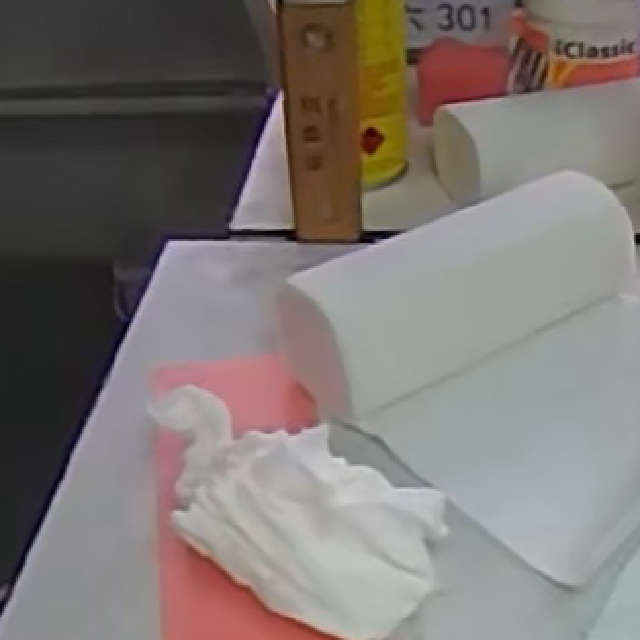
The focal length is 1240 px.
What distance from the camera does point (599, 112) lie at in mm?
465

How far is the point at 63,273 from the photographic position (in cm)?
171.2

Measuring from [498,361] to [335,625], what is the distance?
11.5cm

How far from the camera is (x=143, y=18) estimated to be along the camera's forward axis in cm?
136.2

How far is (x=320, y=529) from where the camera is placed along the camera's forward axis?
312mm

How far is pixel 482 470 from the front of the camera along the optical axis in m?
0.352

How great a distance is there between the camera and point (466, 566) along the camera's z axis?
325 millimetres

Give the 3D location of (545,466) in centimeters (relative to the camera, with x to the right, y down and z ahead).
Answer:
(6.3, 4.1, 34.8)

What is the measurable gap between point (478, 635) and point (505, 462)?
0.059 metres

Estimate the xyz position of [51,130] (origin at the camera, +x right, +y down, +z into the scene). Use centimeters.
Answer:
(-32.9, -23.6, 156.2)

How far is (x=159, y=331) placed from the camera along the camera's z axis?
1.365ft

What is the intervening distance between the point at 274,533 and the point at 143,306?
14.3 cm

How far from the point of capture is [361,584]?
30.5cm

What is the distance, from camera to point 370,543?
0.305 m

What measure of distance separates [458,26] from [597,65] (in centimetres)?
9.8

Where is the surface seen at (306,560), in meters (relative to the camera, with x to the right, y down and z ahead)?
(-0.003, 0.057, 0.301)
